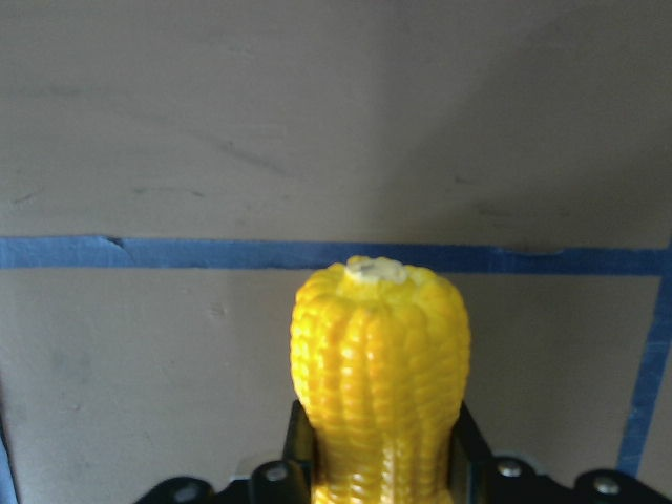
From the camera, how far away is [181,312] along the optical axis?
16.5 centimetres

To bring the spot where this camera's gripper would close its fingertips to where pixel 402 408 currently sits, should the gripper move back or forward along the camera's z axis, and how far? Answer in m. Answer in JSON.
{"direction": "back", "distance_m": 0.035}

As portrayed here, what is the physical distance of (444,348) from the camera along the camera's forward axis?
4.93 inches

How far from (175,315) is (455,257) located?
0.097 metres

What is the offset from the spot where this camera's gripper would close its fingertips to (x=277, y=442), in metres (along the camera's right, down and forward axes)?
(-0.035, 0.013, 0.022)

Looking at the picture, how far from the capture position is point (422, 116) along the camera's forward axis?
0.149 metres

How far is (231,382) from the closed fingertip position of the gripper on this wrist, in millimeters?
54

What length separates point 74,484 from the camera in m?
0.184

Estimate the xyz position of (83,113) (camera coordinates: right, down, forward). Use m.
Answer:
(-0.077, -0.041, 0.145)

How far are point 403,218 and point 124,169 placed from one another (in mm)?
89

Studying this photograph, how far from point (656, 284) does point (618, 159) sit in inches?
1.90

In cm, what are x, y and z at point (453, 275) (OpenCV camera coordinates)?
(3.8, 0.8, 16.5)

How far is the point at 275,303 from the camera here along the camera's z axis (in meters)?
0.166

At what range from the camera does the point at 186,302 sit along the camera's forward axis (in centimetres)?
16.4

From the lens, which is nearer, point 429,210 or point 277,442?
point 429,210

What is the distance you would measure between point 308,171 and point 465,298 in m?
0.069

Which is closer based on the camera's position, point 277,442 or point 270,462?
point 270,462

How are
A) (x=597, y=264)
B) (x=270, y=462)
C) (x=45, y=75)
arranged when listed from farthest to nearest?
(x=597, y=264) → (x=45, y=75) → (x=270, y=462)

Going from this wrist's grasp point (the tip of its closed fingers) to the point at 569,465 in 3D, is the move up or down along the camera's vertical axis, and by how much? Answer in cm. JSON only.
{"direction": "down", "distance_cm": 2.6}

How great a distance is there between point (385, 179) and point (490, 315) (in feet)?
0.202

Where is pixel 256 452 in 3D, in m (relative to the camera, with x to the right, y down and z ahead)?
(-0.032, 0.076, 0.183)

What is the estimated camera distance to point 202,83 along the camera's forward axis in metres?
0.144

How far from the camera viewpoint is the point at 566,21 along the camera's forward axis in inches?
5.63

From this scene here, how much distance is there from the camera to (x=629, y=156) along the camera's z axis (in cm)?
15.6

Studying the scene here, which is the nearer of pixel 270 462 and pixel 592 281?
pixel 270 462

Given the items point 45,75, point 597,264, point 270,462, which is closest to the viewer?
point 270,462

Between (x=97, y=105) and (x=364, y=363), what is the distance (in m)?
0.109
